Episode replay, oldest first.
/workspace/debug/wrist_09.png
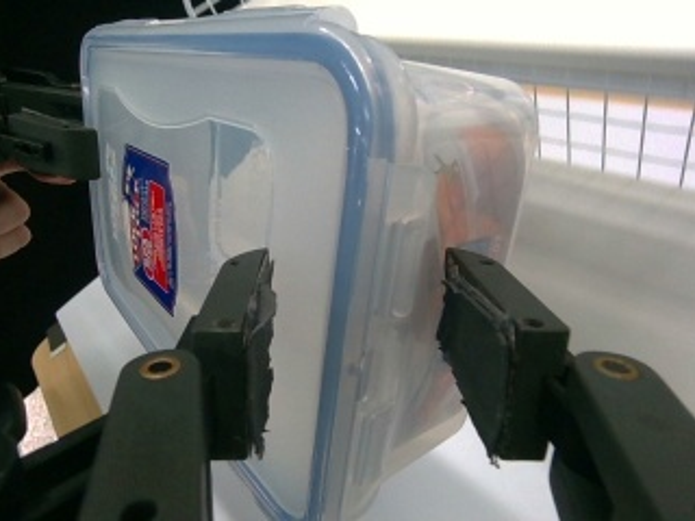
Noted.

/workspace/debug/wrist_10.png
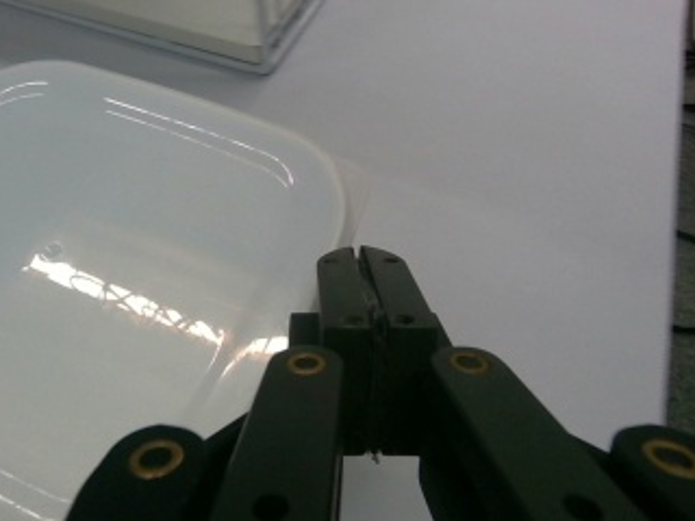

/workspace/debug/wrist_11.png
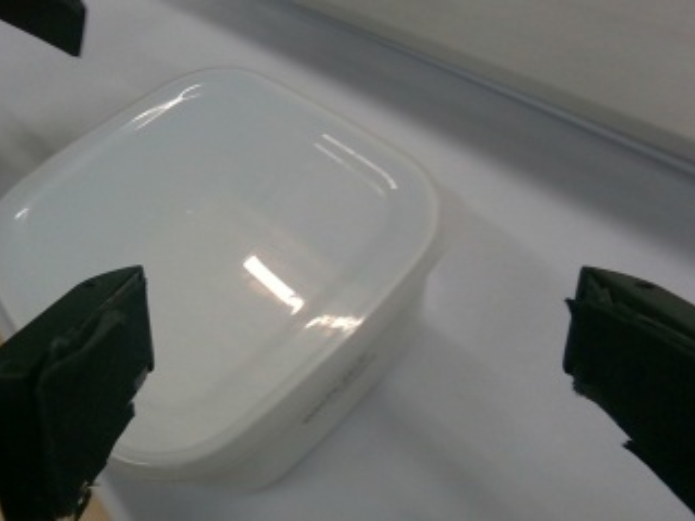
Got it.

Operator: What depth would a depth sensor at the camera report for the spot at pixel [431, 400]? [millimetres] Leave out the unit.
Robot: 166
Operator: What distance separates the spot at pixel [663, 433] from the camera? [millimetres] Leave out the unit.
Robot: 74
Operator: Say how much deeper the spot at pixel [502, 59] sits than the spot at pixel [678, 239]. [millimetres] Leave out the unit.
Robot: 47
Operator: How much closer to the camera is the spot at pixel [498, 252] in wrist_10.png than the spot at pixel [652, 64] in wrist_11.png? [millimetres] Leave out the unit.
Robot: 36
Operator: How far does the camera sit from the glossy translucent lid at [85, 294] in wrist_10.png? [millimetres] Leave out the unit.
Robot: 172
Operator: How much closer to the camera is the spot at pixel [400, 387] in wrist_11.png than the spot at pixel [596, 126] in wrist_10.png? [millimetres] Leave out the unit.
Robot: 54
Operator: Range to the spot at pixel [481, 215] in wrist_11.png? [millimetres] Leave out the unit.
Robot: 207
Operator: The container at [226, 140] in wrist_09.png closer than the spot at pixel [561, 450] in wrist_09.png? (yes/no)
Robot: no
